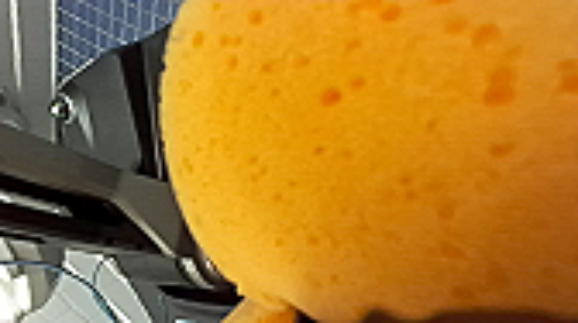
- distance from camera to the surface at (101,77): 48.8 cm
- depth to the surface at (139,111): 48.5 cm
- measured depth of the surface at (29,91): 100.1 cm
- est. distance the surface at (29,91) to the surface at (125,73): 80.2 cm
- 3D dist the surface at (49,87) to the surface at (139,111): 81.9 cm
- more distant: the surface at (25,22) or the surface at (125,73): The surface at (25,22)
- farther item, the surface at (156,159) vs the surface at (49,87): The surface at (49,87)
